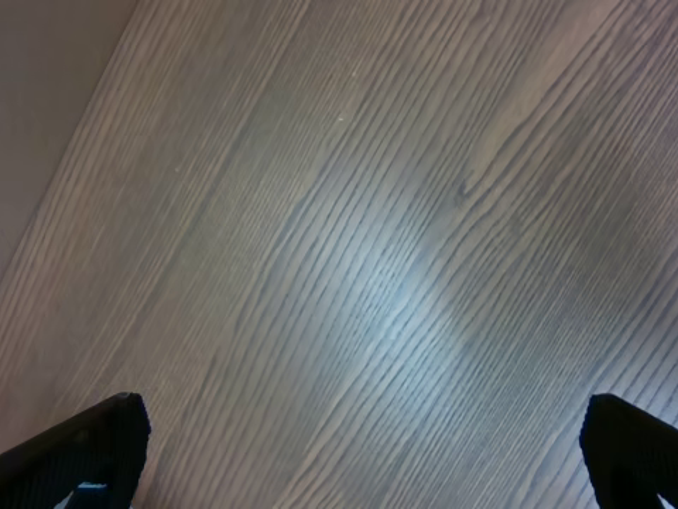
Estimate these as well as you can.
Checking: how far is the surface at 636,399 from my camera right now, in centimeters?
34.5
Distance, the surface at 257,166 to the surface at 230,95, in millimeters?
74
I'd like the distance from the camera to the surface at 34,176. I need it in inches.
18.5
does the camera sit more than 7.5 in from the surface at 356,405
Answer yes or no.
yes
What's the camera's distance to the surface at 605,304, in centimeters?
35.1
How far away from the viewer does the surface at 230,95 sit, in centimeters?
43.6
